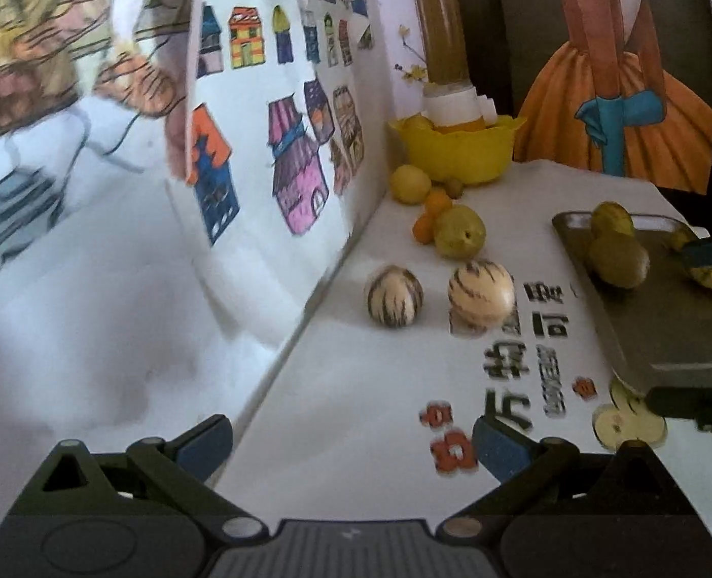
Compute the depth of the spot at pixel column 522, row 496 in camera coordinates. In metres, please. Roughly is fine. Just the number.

0.06

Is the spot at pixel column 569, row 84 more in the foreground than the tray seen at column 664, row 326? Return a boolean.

False

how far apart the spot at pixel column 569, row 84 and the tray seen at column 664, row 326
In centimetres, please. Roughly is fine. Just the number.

71

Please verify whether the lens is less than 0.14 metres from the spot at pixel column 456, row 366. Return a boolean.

False

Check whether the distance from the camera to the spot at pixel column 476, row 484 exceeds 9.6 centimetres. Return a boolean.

True

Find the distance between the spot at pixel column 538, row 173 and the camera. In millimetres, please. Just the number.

577

